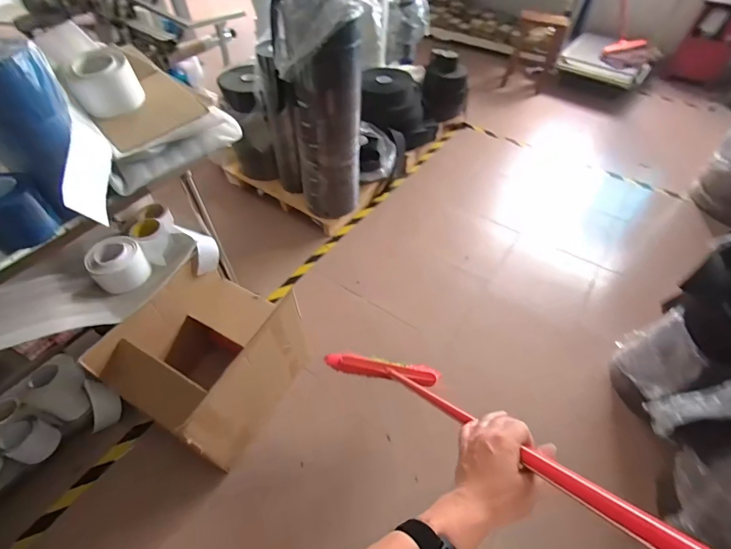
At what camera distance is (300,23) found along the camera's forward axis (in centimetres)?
119.3

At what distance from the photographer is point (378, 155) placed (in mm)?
1879

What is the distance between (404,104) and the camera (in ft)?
6.708

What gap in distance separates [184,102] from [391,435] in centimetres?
115.5

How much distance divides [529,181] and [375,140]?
3.709 feet

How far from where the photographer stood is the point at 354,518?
4.098 ft

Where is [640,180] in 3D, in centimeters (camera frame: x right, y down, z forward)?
(152.4, -52.0, 209.4)

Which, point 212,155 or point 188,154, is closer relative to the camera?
point 188,154

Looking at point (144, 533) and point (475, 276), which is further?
point (475, 276)

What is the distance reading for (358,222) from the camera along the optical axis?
1.920 metres

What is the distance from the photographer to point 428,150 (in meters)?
2.281

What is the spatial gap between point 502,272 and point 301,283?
95.6 cm

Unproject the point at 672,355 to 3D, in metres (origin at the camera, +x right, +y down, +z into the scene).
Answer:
(0.914, 0.241, 1.124)

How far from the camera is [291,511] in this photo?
125.2cm

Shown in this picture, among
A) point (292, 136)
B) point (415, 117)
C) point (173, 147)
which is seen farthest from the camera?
point (415, 117)

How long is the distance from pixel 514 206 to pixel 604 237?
0.553 m

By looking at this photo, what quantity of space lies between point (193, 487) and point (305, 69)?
66.04 inches

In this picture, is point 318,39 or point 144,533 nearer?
point 318,39

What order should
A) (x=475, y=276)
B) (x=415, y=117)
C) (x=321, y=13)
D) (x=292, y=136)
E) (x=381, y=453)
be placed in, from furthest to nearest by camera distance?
(x=415, y=117)
(x=475, y=276)
(x=292, y=136)
(x=381, y=453)
(x=321, y=13)

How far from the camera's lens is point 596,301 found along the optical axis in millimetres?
1642

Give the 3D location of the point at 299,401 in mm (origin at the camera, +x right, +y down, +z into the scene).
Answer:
(-237, 456, 1357)

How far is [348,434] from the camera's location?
1.319 meters

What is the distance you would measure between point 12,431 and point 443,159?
2334mm
